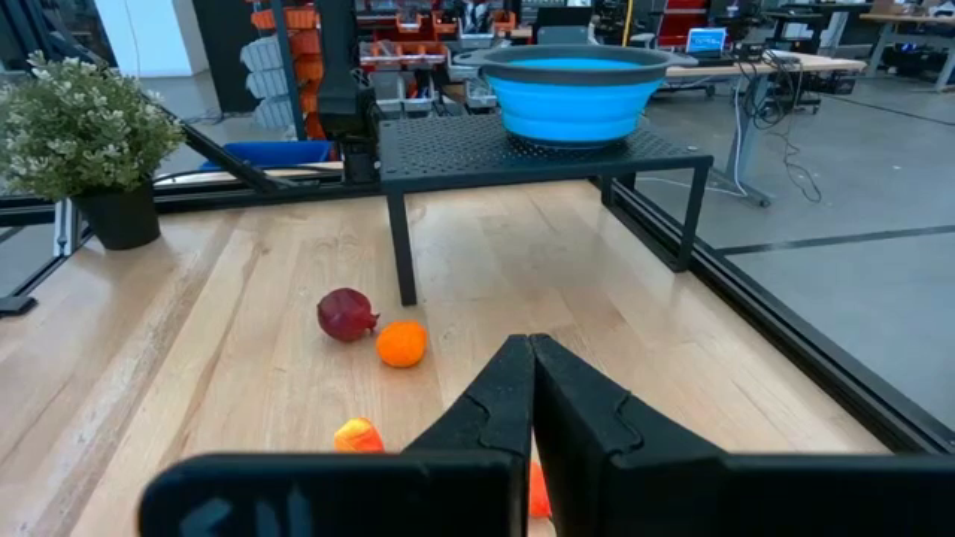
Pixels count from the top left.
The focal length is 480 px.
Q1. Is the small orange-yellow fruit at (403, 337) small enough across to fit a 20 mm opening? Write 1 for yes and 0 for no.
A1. 0

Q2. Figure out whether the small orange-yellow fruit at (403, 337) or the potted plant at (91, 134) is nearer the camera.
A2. The small orange-yellow fruit is nearer.

